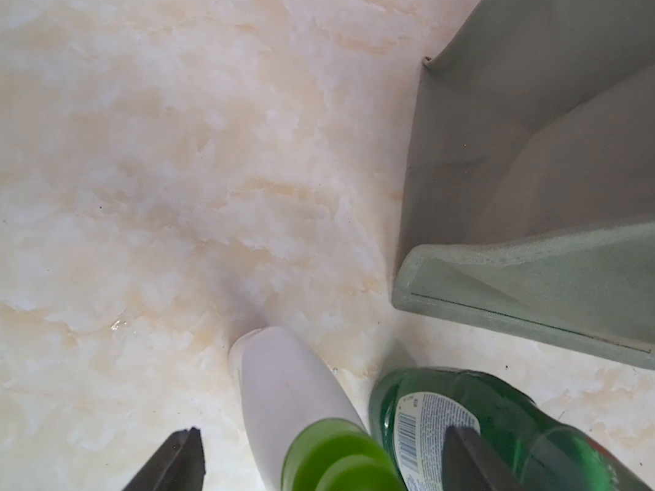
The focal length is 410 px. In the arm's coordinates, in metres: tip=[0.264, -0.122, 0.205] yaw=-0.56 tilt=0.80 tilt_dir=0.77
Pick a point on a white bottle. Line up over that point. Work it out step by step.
White bottle: pixel (332, 479)
Going straight down, the gripper lands at: (313, 450)
Error right in the image ≈ 0.003 m
Error up in the image ≈ -0.005 m
Image right, in the arm's axes = (cos(yaw), sin(yaw)) = (cos(-0.56), sin(-0.56)) = (0.847, -0.531)
Image up, in the arm's axes = (-sin(yaw), cos(yaw)) = (0.531, 0.847)
Move = error right × image right + error up × image up = 0.003 × (0.847, -0.531) + (-0.005) × (0.531, 0.847) = (0.000, -0.006) m
Goal = tip + move = (0.264, -0.122) + (0.000, -0.006) = (0.264, -0.128) m
Length of the move = √(0.000² + (-0.006)²) = 0.006 m
Already lined up (within 0.02 m)? 0.006 < 0.02, so yes
